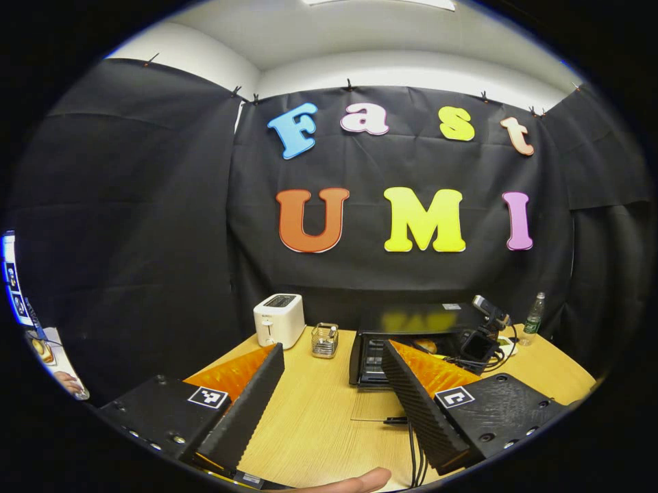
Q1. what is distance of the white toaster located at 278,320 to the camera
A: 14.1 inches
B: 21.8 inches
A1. B

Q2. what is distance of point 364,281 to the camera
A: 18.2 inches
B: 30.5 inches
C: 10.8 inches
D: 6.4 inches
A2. B

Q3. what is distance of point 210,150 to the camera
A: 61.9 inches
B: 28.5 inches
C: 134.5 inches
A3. B

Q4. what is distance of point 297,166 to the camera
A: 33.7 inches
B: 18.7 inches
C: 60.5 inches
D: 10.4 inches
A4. A

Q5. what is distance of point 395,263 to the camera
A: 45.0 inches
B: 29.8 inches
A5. B

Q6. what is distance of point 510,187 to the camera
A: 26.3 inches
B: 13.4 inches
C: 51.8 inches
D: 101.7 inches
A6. A

